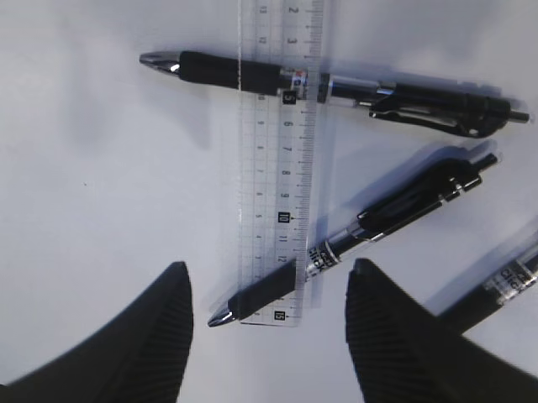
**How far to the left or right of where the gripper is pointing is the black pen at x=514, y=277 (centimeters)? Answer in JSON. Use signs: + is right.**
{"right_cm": 10.6}

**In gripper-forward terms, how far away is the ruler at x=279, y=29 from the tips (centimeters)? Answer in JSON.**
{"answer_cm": 6.8}

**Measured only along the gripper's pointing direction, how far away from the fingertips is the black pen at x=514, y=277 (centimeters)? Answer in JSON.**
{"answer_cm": 4.2}

